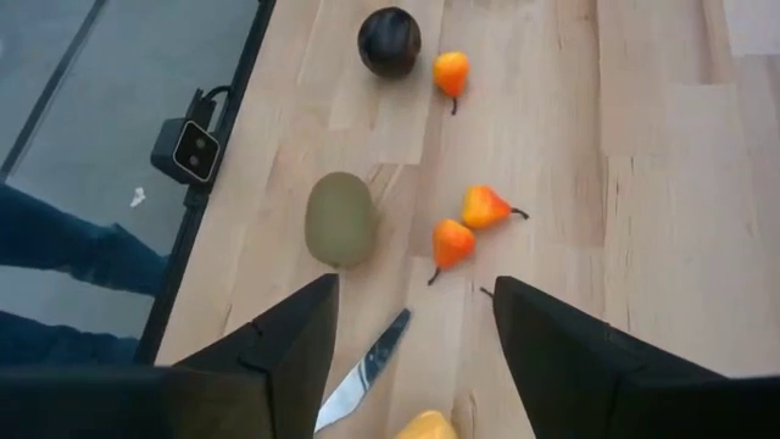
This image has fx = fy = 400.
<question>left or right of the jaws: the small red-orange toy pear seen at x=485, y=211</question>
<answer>right</answer>
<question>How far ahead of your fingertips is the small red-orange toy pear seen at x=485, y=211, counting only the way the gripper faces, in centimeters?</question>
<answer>16.6</answer>
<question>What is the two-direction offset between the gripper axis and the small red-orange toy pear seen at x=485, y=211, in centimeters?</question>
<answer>right: 5.8, down: 3.4</answer>
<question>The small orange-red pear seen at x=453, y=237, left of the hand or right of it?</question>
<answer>right</answer>
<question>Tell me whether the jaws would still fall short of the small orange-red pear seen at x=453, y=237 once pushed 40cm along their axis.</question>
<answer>No</answer>
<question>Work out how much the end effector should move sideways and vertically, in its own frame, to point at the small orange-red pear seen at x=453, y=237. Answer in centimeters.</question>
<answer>right: 3.5, down: 4.9</answer>
